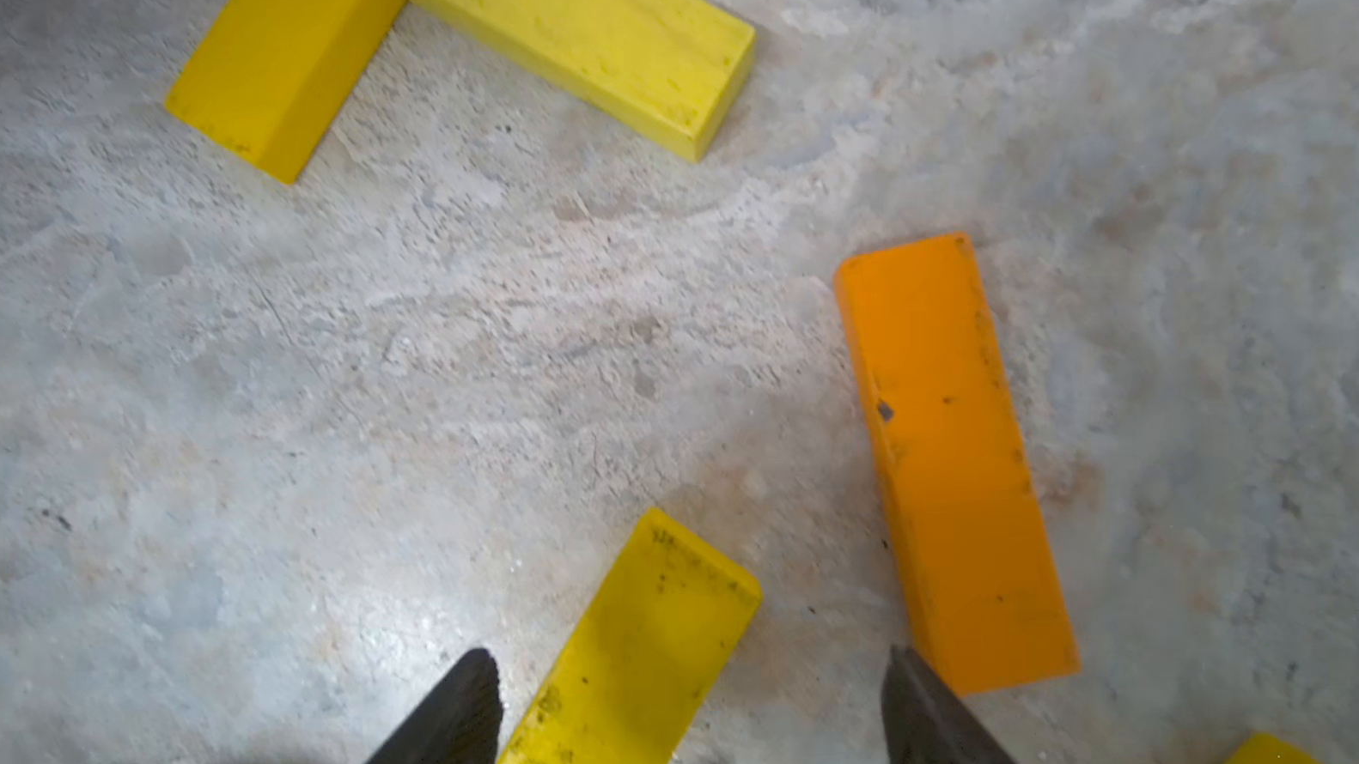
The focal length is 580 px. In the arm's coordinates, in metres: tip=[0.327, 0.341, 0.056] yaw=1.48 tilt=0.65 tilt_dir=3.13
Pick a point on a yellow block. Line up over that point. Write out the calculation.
Yellow block: pixel (623, 690)
Spot straight below the gripper: (691, 627)
Error right in the picture ≈ -0.014 m
Error up in the picture ≈ -0.011 m
Picture right, in the arm's axes = (cos(yaw), sin(yaw)) = (cos(1.48), sin(1.48)) = (0.091, 0.996)
Picture up, in the arm's axes = (-sin(yaw), cos(yaw)) = (-0.996, 0.091)
Move = error right × picture right + error up × picture up = -0.014 × (0.091, 0.996) + (-0.011) × (-0.996, 0.091) = (0.010, -0.015) m
Target = tip + move = (0.327, 0.341) + (0.010, -0.015) = (0.337, 0.326) m
Length of the move = √(0.010² + (-0.015)²) = 0.018 m
Lined up to begin with (within 0.02 m)? 0.018 < 0.02, so yes
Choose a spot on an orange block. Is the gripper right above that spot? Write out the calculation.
Orange block: pixel (952, 466)
Spot straight below the gripper: (691, 627)
Error right in the picture ≈ 0.055 m
Error up in the picture ≈ 0.031 m
Picture right, in the arm's axes = (cos(yaw), sin(yaw)) = (cos(1.48), sin(1.48)) = (0.091, 0.996)
Picture up, in the arm's axes = (-sin(yaw), cos(yaw)) = (-0.996, 0.091)
Move = error right × picture right + error up × picture up = 0.055 × (0.091, 0.996) + 0.031 × (-0.996, 0.091) = (-0.026, 0.058) m
Target = tip + move = (0.327, 0.341) + (-0.026, 0.058) = (0.301, 0.399) m
Length of the move = √((-0.026)² + 0.058²) = 0.064 m
Lined up (within 0.02 m)? 0.064 ≥ 0.02, so no
